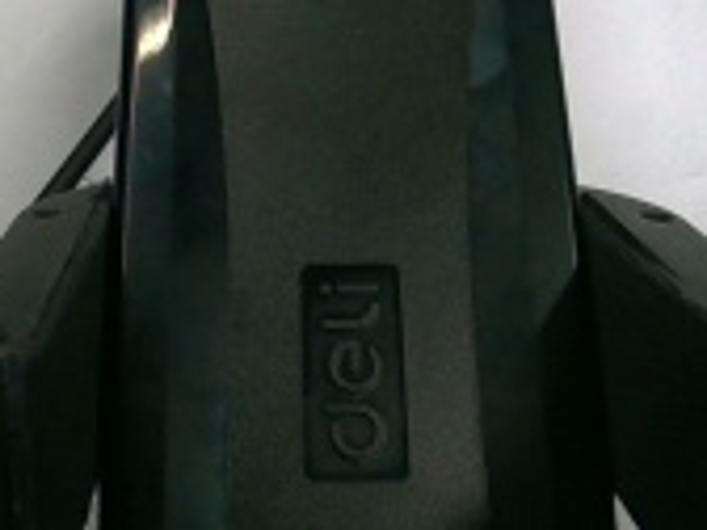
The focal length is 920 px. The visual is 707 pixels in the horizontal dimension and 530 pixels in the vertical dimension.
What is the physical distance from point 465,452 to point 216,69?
1.63 inches

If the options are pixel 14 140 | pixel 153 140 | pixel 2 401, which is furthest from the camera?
pixel 14 140

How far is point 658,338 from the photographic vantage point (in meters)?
0.076

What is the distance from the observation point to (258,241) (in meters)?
0.082

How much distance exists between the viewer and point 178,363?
0.258ft

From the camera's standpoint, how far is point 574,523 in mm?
79

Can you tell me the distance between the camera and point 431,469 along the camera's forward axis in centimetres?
7.8

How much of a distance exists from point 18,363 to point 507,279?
0.141 ft

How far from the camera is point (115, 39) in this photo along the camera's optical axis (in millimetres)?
139

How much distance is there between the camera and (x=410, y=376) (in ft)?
0.263

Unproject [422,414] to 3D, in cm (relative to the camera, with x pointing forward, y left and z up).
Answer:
(7.9, -0.6, -1.3)

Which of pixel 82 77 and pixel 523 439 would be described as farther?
pixel 82 77

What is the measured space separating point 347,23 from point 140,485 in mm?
47

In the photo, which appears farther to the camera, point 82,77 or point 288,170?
point 82,77

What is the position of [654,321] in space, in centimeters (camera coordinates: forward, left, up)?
(7.7, -2.4, -0.4)

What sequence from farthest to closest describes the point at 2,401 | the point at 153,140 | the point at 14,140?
the point at 14,140, the point at 153,140, the point at 2,401

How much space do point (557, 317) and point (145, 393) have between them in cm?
3.7

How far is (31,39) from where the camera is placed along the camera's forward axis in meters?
0.138

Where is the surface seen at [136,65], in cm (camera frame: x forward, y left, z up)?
(8.6, 2.1, 1.9)

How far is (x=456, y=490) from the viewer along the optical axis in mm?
78

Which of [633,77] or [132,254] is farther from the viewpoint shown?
[633,77]
